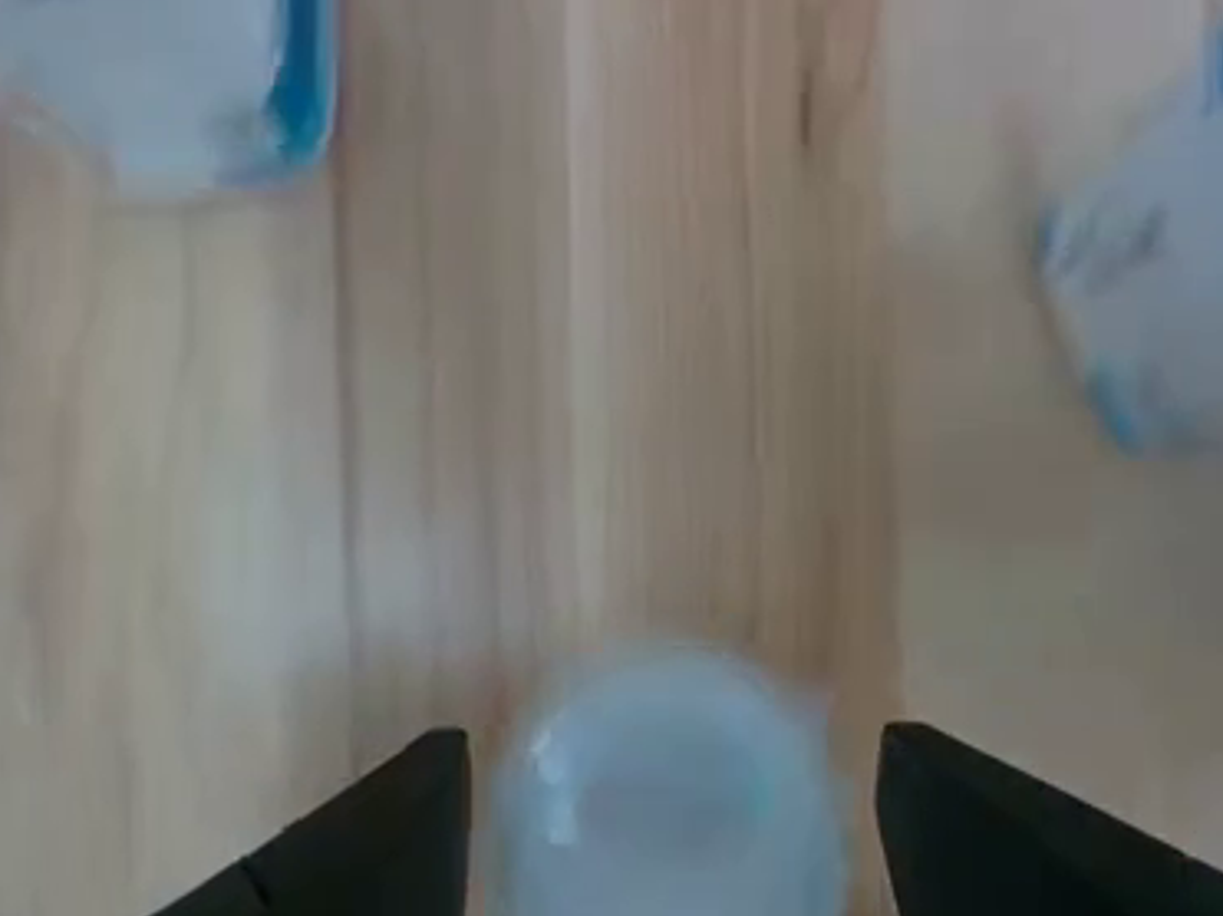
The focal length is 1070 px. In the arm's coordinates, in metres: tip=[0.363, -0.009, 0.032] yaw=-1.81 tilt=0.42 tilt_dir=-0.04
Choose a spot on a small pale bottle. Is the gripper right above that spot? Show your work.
Small pale bottle: at (657, 855)
Where the gripper would land: (672, 748)
Gap right in the picture ≈ -0.002 m
Gap up in the picture ≈ -0.014 m
Picture right, in the arm's axes = (cos(yaw), sin(yaw)) = (cos(-1.81), sin(-1.81)) = (-0.237, -0.972)
Picture up, in the arm's axes = (-sin(yaw), cos(yaw)) = (0.972, -0.237)
Move = gap right * picture right + gap up * picture up = -0.002 * (-0.237, -0.972) + (-0.014) * (0.972, -0.237) = (-0.013, 0.005) m
Goal = tip + move = (0.363, -0.009) + (-0.013, 0.005) = (0.350, -0.004) m
Distance to move = sqrt((-0.013)^2 + 0.005^2) = 0.014 m
Lined up (within 0.02 m)? 0.014 < 0.02, so yes
